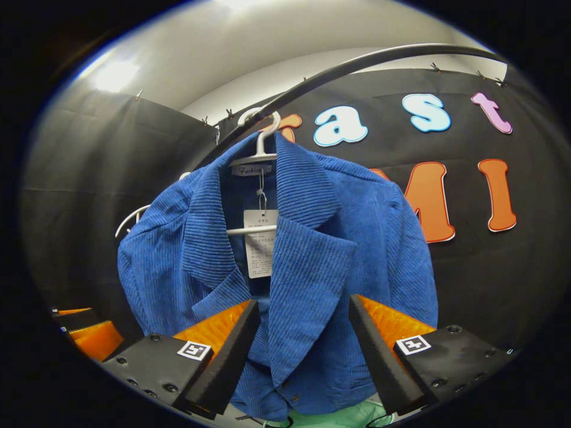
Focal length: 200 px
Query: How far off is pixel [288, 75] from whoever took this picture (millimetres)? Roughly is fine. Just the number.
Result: 1287
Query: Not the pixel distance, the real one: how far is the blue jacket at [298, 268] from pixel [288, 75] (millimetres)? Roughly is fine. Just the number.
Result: 1854
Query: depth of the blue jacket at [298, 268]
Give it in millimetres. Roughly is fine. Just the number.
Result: 172
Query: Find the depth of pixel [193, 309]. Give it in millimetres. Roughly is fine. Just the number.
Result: 173
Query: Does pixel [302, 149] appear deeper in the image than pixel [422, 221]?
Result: No.
